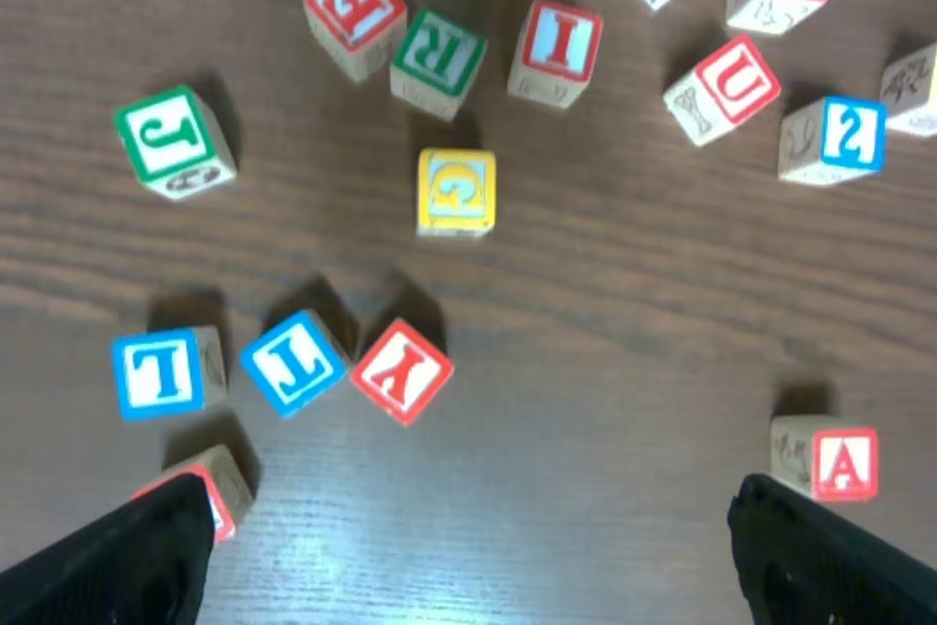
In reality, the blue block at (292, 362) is 3 cm wide.
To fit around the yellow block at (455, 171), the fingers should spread 3 cm.
